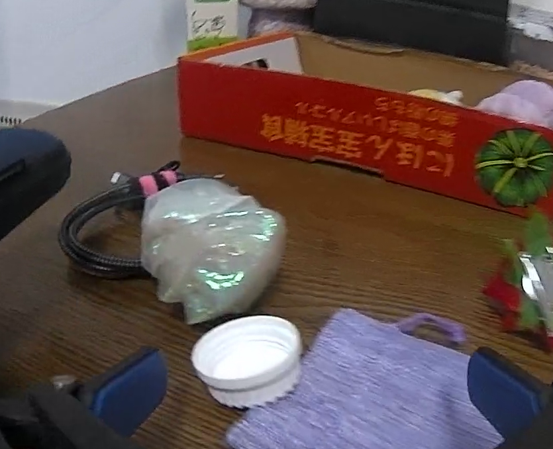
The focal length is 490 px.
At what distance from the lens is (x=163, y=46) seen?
887mm

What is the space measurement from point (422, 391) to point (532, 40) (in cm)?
52.4

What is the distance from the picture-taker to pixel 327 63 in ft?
1.89

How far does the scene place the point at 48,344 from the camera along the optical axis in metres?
0.21

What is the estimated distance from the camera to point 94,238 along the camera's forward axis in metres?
0.28

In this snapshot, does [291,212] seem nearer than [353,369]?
No

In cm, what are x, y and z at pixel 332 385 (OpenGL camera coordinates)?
(2.1, -6.2, -18.3)

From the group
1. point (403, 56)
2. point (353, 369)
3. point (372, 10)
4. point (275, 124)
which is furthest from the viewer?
point (372, 10)

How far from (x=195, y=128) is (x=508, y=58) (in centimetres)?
41.0

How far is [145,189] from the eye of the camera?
0.30 metres

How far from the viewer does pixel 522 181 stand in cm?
31.2

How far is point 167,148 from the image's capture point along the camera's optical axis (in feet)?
1.36

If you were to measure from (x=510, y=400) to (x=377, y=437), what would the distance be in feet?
0.23

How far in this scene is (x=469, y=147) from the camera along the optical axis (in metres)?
0.32

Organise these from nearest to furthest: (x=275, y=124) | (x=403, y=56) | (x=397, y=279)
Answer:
(x=397, y=279) < (x=275, y=124) < (x=403, y=56)

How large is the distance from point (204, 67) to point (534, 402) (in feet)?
1.19

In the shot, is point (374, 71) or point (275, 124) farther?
point (374, 71)

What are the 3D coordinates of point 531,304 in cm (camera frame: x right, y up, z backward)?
(11.9, -3.8, -20.7)

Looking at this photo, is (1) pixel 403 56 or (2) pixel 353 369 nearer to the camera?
(2) pixel 353 369

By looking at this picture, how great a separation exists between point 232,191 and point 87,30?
0.91m

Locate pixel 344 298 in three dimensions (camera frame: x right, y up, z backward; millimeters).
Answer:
(34, -37, -244)

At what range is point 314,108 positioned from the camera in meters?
0.36
